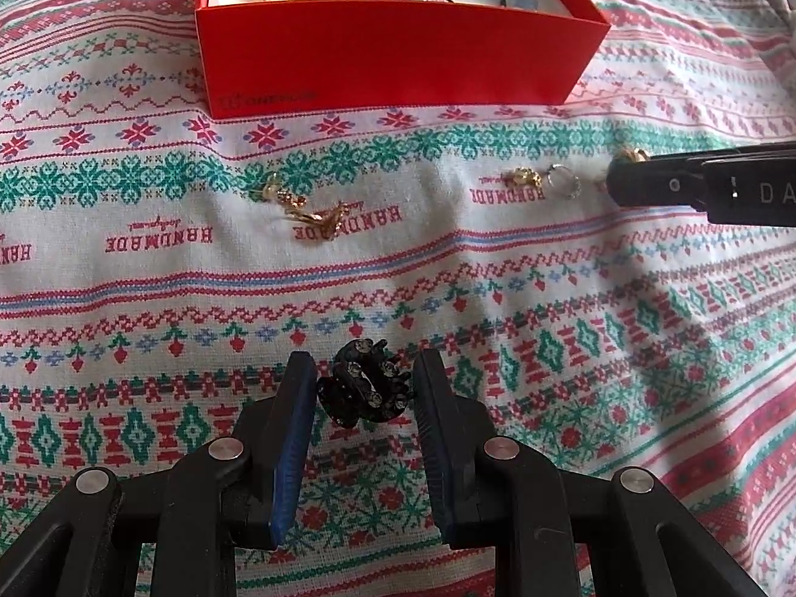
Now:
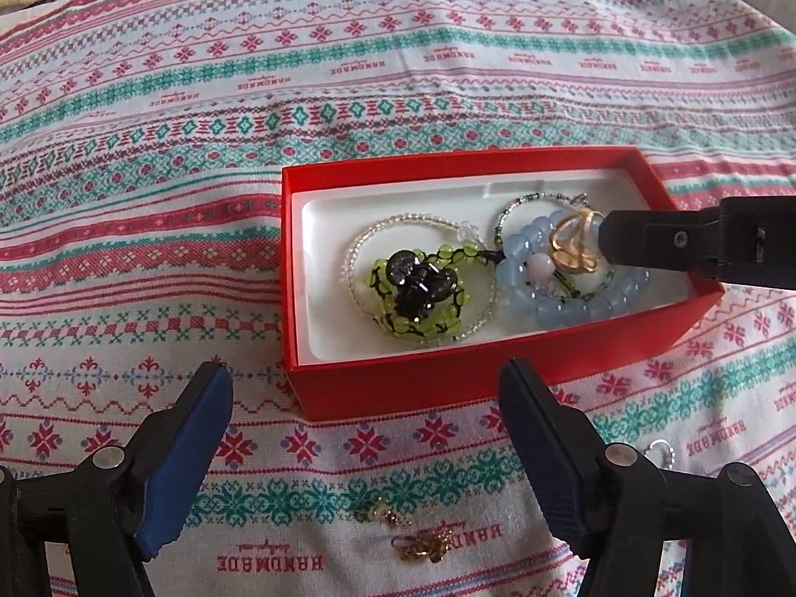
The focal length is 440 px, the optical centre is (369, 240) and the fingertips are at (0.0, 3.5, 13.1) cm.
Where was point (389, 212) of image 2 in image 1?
out of view
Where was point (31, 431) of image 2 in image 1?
out of view
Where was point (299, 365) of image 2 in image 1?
[206, 7]
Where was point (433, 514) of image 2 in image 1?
[328, 194]
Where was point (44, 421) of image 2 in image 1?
out of view
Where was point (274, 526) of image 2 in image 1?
[168, 200]
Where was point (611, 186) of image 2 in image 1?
out of view
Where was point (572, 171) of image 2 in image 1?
out of view
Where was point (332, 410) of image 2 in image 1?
[233, 85]
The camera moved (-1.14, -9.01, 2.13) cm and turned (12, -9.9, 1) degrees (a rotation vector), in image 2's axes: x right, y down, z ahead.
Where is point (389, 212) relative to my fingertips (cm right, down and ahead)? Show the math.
Match in image 1: out of view, so can't triangulate
Depth: about 19.2 cm
Right of the camera = (x - centre x) * depth / focal length = (389 - 369) * 19.2 / 440 = 0.9 cm
Down from the camera = (y - centre y) * depth / focal length = (212 - 240) * 19.2 / 440 = -1.2 cm
From the fingertips = (right, down, depth) - fingertips = (0.9, -1.2, 19.2) - (0.0, 3.5, 13.1) = (0.9, -4.7, 6.1) cm
Between the fingers? no
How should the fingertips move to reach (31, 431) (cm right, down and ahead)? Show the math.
Match in image 1: out of view, so can't triangulate
Depth: about 13.9 cm
Right of the camera: about -15.1 cm
Down from the camera: about 8.6 cm
From the fingertips = (right, down, depth) - fingertips = (-15.1, 8.6, 13.9) - (0.0, 3.5, 13.1) = (-15.1, 5.1, 0.8) cm
Between the fingers? no
